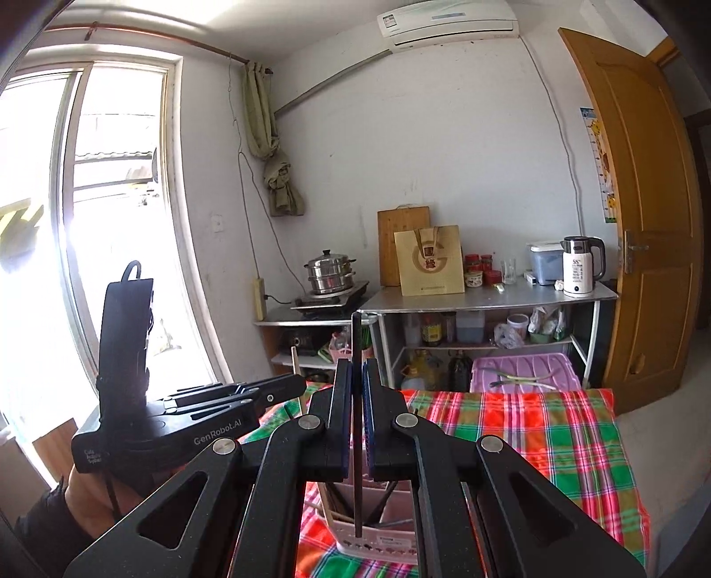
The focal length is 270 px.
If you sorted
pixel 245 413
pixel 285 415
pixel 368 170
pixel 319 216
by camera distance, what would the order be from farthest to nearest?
pixel 319 216 → pixel 368 170 → pixel 285 415 → pixel 245 413

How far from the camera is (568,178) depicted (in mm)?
1033

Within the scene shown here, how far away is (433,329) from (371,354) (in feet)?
1.302

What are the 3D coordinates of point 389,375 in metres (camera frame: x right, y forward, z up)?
(0.178, 1.319, -0.382)

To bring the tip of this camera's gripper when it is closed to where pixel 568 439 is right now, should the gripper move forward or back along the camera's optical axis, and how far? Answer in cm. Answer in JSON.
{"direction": "forward", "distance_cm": 19.3}

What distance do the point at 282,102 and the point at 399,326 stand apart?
5.612 feet

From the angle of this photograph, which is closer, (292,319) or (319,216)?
(292,319)

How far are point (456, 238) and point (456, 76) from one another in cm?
100.8

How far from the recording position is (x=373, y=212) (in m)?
1.572

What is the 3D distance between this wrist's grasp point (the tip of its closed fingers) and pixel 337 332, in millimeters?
1328

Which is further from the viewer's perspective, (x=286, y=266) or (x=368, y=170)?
(x=286, y=266)

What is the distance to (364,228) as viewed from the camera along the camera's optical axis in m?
1.620

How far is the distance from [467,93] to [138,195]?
10.780 feet

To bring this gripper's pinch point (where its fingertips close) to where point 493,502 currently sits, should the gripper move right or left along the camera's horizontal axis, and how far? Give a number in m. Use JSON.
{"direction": "right", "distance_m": 0.031}

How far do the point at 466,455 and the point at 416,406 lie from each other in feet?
1.743

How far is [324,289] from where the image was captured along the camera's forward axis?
145.1 centimetres

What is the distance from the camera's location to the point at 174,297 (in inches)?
50.56

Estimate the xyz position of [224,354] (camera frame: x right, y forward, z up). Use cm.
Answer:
(-68.9, 132.3, -29.6)

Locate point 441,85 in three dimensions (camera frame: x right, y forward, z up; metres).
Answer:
(0.508, 1.157, 1.226)

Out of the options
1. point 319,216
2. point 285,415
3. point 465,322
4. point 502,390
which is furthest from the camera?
point 319,216

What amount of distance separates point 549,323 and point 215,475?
154.3 centimetres

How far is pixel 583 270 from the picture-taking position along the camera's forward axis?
0.795 metres

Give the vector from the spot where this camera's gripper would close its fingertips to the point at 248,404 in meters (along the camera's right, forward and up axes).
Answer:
(-0.062, 0.011, -0.024)

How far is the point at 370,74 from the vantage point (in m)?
1.282

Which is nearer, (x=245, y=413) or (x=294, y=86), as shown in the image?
(x=245, y=413)

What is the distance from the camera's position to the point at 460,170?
1298mm

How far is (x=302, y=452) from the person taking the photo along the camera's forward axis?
0.067m
